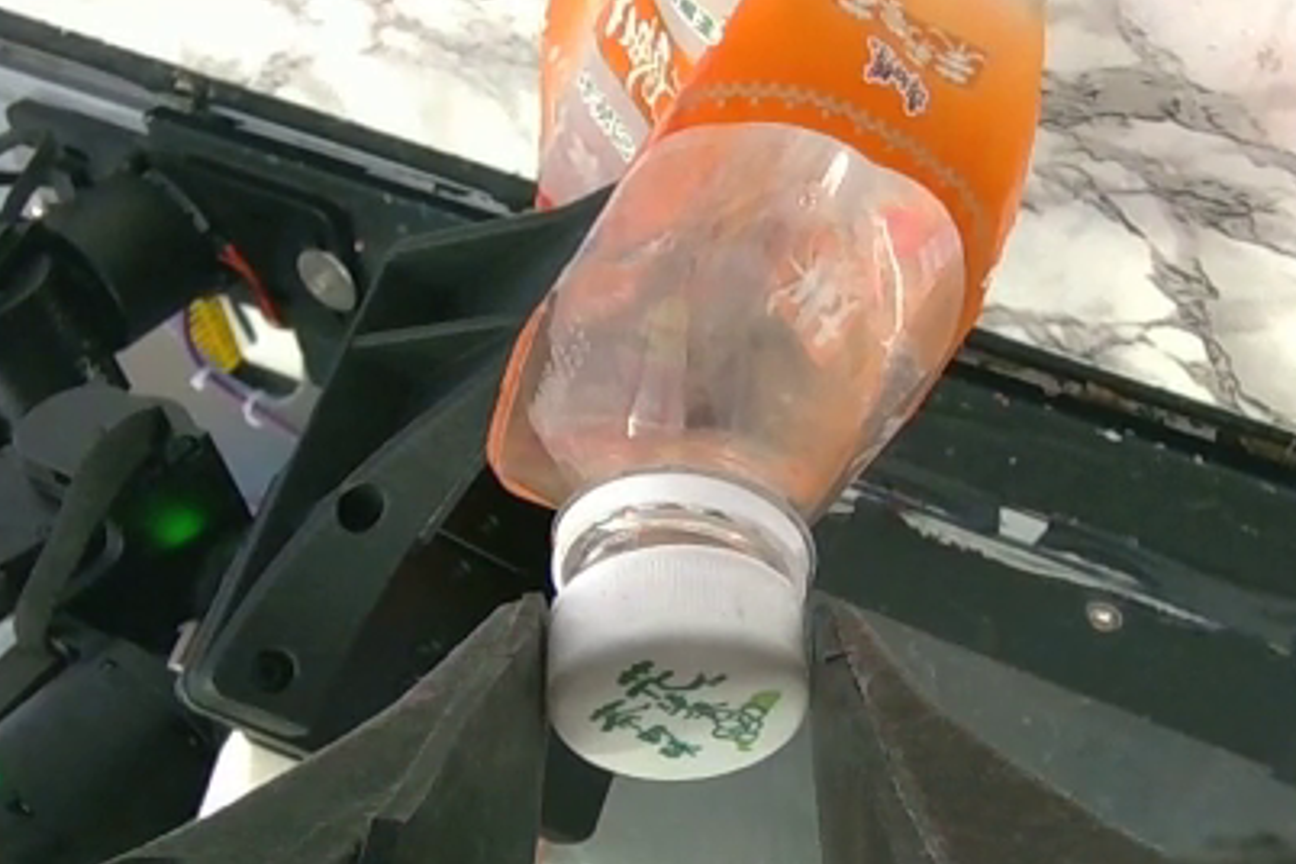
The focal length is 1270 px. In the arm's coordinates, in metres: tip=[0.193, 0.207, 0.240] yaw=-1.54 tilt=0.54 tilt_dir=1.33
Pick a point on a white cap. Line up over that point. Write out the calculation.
White cap: at (678, 681)
Going straight down, the gripper lands at: (685, 632)
Gap right in the picture ~ 0.005 m
Gap up in the picture ~ 0.004 m
Picture right, in the arm's axes = (cos(yaw), sin(yaw)) = (cos(-1.54), sin(-1.54)) = (0.031, -1.000)
Picture up, in the arm's axes = (-sin(yaw), cos(yaw)) = (1.000, 0.031)
Move = gap right * picture right + gap up * picture up = 0.005 * (0.031, -1.000) + 0.004 * (1.000, 0.031) = (0.004, -0.005) m
Target = tip + move = (0.193, 0.207) + (0.004, -0.005) = (0.197, 0.202) m
Length of the move = sqrt(0.004**2 + (-0.005)**2) = 0.006 m
Lined up already (within 0.02 m)? 0.006 < 0.02, so yes
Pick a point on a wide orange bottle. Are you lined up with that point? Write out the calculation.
Wide orange bottle: at (772, 288)
Going straight down, the gripper lands at: (685, 632)
Gap right in the picture ~ -0.008 m, after correcting for the viewing angle (in raw pixels, the point is right of the landing spot)
Gap up in the picture ~ 0.024 m
Picture right, in the arm's axes = (cos(yaw), sin(yaw)) = (cos(-1.54), sin(-1.54)) = (0.031, -1.000)
Picture up, in the arm's axes = (-sin(yaw), cos(yaw)) = (1.000, 0.031)
Move = gap right * picture right + gap up * picture up = -0.008 * (0.031, -1.000) + 0.024 * (1.000, 0.031) = (0.024, 0.009) m
Target = tip + move = (0.193, 0.207) + (0.024, 0.009) = (0.217, 0.216) m
Length of the move = sqrt(0.024**2 + 0.009**2) = 0.026 m
Lined up (within 0.02 m)? 0.026 >= 0.02, so no
